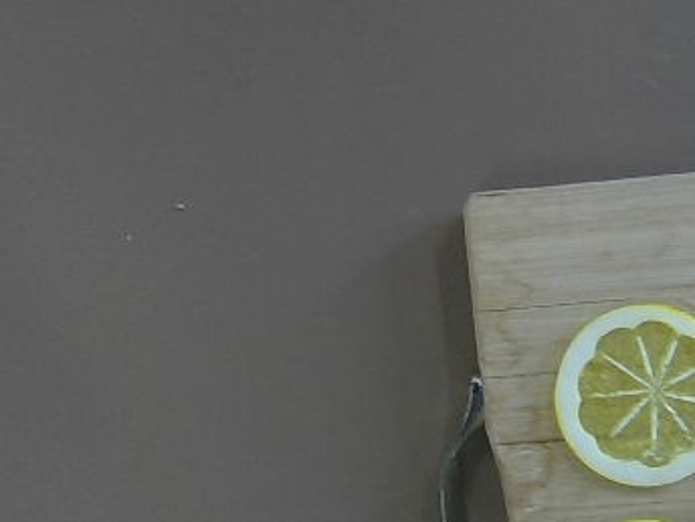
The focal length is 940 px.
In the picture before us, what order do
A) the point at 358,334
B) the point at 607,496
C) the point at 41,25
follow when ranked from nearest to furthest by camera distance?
the point at 607,496
the point at 358,334
the point at 41,25

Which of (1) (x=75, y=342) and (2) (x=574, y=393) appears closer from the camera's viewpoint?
(2) (x=574, y=393)

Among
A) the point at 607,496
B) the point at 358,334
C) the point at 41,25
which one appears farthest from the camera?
the point at 41,25

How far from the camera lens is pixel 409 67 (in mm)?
351

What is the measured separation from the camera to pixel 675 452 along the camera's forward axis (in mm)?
307

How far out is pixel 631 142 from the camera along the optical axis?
0.341 meters

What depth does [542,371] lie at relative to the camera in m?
0.317

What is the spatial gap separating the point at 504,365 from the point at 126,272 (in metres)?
0.143

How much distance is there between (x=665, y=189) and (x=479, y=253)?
6.7 centimetres

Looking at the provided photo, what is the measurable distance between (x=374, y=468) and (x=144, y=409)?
0.087 m

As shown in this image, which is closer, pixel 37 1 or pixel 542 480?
pixel 542 480

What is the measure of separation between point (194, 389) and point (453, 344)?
0.096m

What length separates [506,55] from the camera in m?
0.349

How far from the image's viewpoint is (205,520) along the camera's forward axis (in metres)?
0.336

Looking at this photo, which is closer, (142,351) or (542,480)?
(542,480)

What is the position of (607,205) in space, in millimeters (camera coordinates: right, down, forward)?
(89, -19, 323)

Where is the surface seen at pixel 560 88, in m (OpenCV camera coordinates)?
(0.078, -0.063, 0.346)

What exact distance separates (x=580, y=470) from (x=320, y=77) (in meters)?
0.169

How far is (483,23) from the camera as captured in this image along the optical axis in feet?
1.152

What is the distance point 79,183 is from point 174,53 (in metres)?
0.060

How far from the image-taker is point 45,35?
36.4cm

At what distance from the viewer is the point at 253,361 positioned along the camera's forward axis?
1.123 feet

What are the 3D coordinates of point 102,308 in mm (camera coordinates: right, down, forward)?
(-91, 18, 349)
